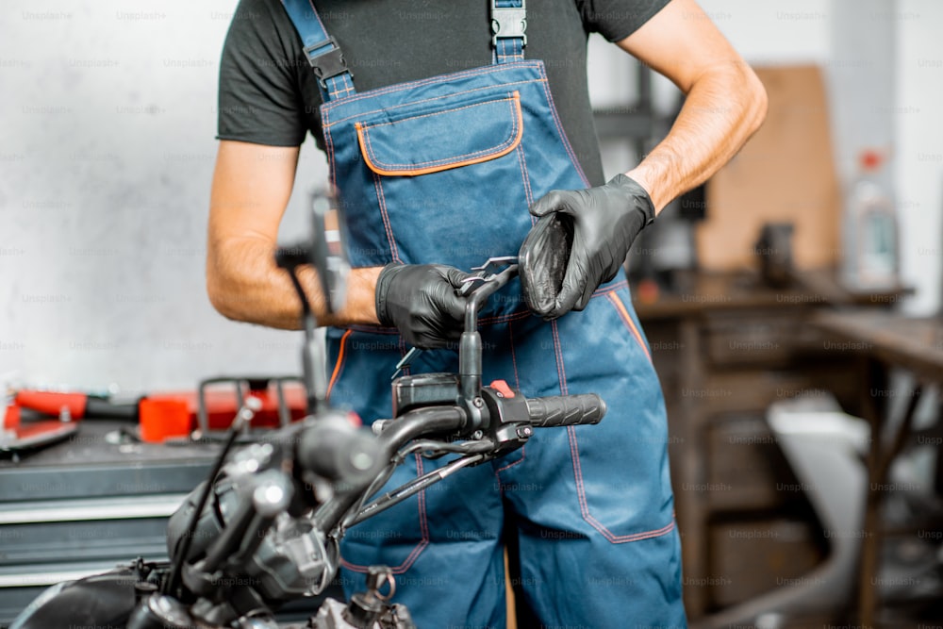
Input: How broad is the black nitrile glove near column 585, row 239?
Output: Approximately 0.12 m
